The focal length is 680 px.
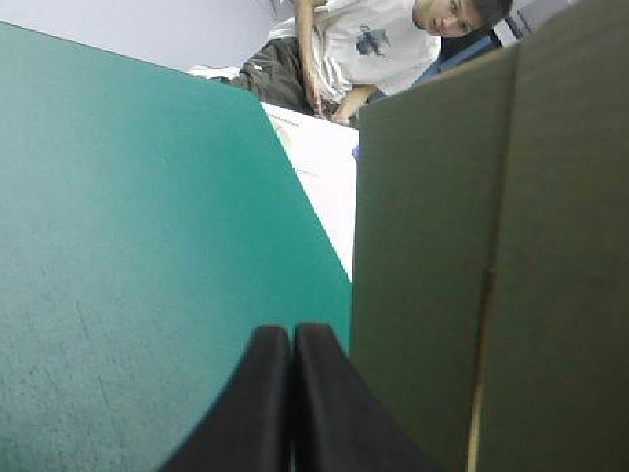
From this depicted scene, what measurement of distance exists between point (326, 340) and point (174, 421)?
1.624 feet

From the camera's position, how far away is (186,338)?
2.085 feet

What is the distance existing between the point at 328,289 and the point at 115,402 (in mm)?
452

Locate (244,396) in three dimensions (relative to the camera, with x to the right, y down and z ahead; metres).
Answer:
(-0.009, 0.021, 0.092)

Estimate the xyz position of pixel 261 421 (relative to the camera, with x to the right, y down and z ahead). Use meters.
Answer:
(-0.007, 0.023, 0.086)

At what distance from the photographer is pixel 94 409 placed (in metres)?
0.508

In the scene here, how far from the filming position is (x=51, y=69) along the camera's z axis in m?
0.665

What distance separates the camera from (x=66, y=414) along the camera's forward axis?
19.14 inches

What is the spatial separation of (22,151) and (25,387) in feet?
0.696

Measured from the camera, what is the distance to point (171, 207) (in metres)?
0.720

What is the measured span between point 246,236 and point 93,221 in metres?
0.245

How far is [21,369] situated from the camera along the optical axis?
472 millimetres

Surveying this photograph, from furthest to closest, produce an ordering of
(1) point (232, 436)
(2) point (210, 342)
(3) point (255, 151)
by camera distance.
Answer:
1. (3) point (255, 151)
2. (2) point (210, 342)
3. (1) point (232, 436)

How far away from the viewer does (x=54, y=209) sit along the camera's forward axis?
0.573 m

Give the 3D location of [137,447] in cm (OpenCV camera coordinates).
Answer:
(-13.4, 16.0, 52.5)

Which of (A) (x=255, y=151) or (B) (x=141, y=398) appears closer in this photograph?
(B) (x=141, y=398)

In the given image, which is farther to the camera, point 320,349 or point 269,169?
point 269,169

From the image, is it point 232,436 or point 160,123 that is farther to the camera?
point 160,123

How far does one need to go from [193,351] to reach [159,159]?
0.229 m

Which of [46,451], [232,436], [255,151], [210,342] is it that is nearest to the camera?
[232,436]

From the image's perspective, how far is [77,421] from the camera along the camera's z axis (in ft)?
1.612

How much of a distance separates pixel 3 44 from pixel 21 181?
158 mm

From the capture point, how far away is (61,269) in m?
0.546
